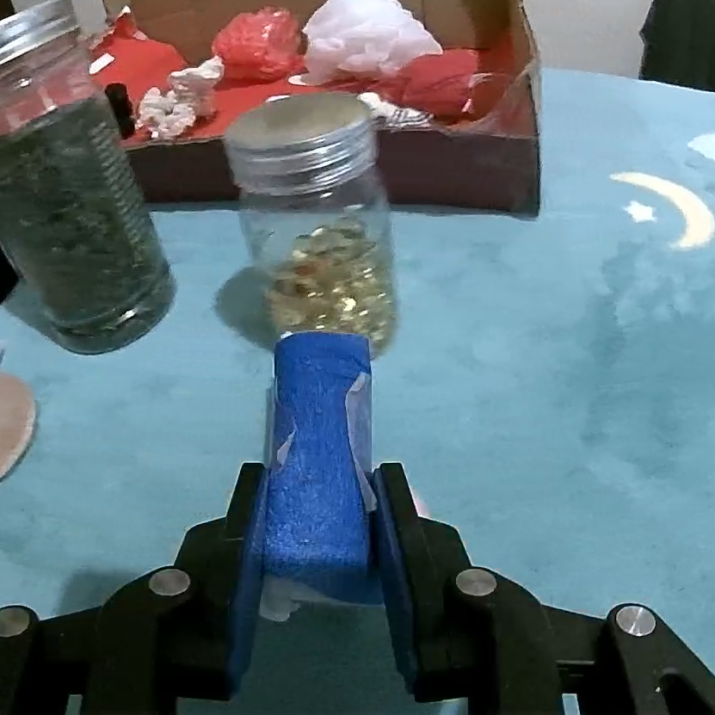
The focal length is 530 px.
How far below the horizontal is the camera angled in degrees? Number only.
47
